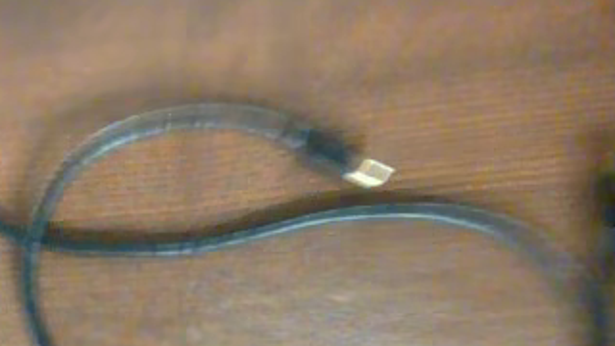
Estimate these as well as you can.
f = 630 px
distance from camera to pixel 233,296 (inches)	8.9
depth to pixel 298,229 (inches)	9.2
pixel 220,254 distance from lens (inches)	8.9
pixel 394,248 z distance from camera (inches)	9.5
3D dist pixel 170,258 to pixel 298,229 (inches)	1.9
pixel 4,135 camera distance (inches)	8.3
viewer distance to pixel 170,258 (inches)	8.7
